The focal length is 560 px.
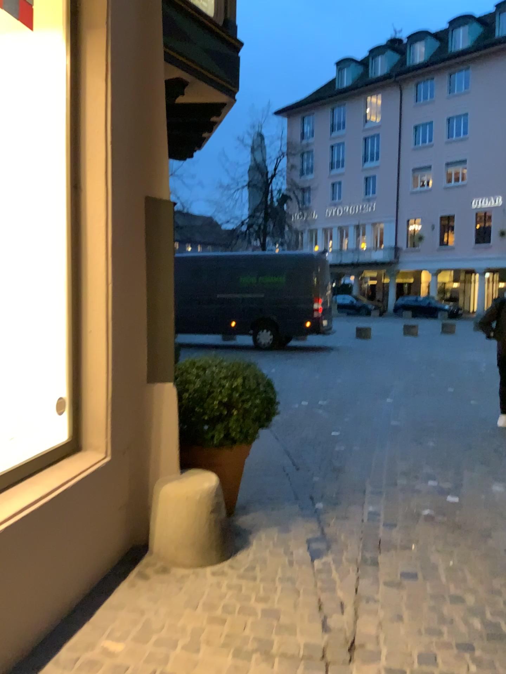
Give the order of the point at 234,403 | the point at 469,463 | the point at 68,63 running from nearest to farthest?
the point at 68,63 → the point at 234,403 → the point at 469,463

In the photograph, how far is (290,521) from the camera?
11.6 ft

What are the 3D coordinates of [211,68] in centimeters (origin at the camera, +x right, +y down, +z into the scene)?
(-32, -204, 439)

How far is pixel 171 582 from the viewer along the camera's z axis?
2668 mm

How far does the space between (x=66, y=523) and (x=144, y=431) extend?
744mm

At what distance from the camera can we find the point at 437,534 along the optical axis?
10.9ft

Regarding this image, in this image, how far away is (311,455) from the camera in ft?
16.0

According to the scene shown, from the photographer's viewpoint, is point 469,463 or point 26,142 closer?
point 26,142

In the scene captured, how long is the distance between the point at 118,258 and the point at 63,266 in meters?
0.27

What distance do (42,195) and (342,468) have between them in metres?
3.13

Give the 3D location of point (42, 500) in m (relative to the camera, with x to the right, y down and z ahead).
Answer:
(-0.81, 0.66, 2.17)

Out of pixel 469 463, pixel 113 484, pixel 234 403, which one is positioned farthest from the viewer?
pixel 469 463

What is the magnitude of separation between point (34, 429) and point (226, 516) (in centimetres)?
114

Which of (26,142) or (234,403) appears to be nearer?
(26,142)

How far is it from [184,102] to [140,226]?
2.11 meters

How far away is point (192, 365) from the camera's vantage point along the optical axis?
350cm

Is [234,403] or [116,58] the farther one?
[234,403]

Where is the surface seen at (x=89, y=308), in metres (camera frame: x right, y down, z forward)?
(-0.76, -0.10, 2.63)

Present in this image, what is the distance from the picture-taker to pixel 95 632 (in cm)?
224

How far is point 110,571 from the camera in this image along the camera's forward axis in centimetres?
275

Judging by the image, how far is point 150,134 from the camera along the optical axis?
288 cm

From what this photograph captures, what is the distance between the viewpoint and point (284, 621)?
2.40m

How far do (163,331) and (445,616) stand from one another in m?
1.92
